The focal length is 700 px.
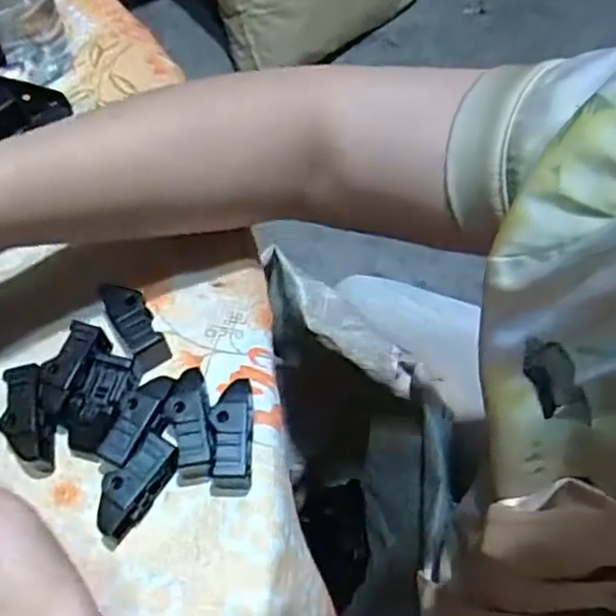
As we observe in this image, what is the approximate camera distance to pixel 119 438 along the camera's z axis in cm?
31.8

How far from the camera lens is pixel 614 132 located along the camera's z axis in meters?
0.250

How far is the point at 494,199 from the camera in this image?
29.1 cm

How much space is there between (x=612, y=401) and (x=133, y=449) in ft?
0.688

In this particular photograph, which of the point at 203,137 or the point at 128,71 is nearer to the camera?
the point at 203,137

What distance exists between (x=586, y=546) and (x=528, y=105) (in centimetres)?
17.8

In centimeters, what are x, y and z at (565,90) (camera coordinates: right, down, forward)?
(9.8, -8.2, 27.4)

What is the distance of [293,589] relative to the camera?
322 mm

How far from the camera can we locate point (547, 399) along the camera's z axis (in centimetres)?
32.3

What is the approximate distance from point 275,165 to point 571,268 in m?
0.142

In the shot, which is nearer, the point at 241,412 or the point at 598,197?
the point at 598,197

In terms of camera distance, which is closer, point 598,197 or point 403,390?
point 598,197

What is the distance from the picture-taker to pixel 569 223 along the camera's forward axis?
0.263m

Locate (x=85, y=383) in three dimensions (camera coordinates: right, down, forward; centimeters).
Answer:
(-10.8, 3.7, 33.5)

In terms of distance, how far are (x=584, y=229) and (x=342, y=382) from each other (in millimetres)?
560

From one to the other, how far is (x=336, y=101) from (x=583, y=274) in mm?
144

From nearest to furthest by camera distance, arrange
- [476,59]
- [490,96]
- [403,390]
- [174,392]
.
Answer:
1. [490,96]
2. [174,392]
3. [403,390]
4. [476,59]

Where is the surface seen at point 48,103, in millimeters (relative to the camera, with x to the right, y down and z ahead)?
(-160, -126, 434)

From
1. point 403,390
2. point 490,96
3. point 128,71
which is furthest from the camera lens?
point 403,390

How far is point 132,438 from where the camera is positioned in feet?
1.038

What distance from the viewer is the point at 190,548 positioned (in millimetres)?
311

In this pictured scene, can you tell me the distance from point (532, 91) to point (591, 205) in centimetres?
5.7

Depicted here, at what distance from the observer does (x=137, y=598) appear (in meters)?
0.301
